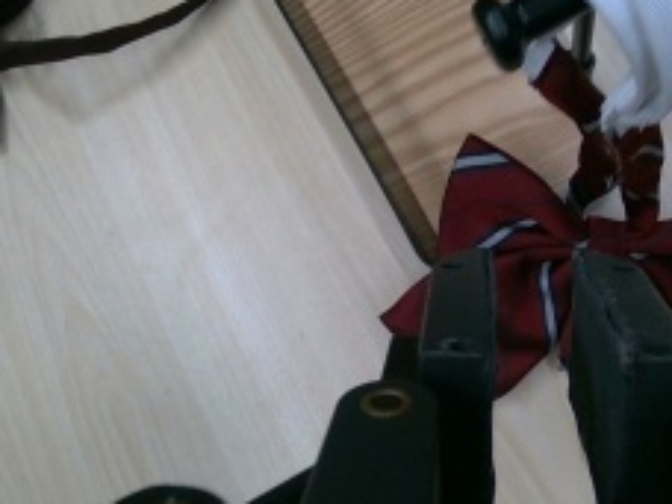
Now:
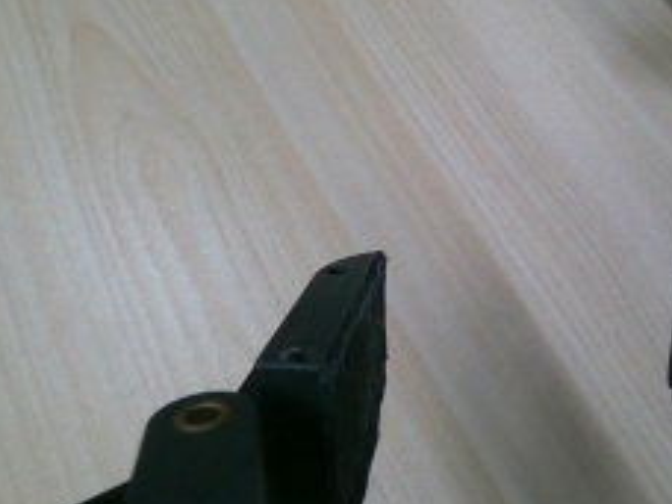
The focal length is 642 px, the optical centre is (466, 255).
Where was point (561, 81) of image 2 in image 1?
[354, 367]
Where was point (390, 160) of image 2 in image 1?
[250, 412]
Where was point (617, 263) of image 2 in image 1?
hidden
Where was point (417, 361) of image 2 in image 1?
out of view
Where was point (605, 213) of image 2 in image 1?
hidden
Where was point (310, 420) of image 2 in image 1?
on the gripper
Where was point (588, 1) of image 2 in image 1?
[377, 312]
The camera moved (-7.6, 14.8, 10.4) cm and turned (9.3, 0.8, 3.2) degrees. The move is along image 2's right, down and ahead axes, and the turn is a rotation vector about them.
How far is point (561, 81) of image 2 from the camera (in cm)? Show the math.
Same point in image 1: (354, 367)
Lens distortion: small
Corrected for the turn = (354, 367) rotated by (-9.3, -0.8, -3.2) degrees = (349, 486)
Parallax in y = 486 − 81 = 405 px
Pixels from centre = 486 − 255 = 231 px
Depth = (focal length × move down − pixels from centre × move ahead) ÷ parallax = (642 × 14.8 − 231 × 10.4) ÷ 405 = (9501.6 − 2402.4) ÷ 405 = 7099.2 ÷ 405 = 17.5 cm
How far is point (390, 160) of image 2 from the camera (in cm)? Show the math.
Same point in image 1: (250, 412)
Lens distortion: small
Corrected for the turn = (250, 412) rotated by (-9.3, -0.8, -3.2) degrees = (240, 542)
Parallax in y = 542 − 160 = 382 px
Pixels from centre = 542 − 255 = 287 px
Depth = (focal length × move down − pixels from centre × move ahead) ÷ parallax = (642 × 14.8 − 287 × 10.4) ÷ 382 = (9501.6 − 2984.8) ÷ 382 = 6516.8 ÷ 382 = 17.1 cm
